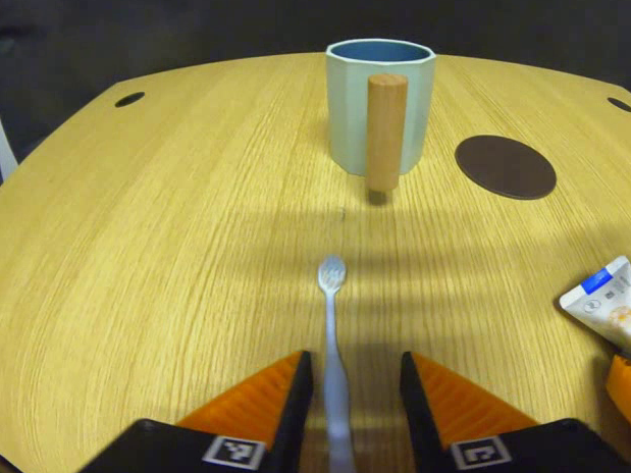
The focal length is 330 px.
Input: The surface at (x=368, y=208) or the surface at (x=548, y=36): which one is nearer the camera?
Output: The surface at (x=368, y=208)
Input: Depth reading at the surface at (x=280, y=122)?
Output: 31.9 centimeters
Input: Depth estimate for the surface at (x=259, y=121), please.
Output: 32.5 centimeters
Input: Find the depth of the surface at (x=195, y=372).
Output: 15.6 centimeters
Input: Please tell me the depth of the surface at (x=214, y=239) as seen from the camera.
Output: 21.9 centimeters
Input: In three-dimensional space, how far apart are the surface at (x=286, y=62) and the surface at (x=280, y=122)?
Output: 24.4 centimeters
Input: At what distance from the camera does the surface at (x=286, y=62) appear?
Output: 46.9 centimeters
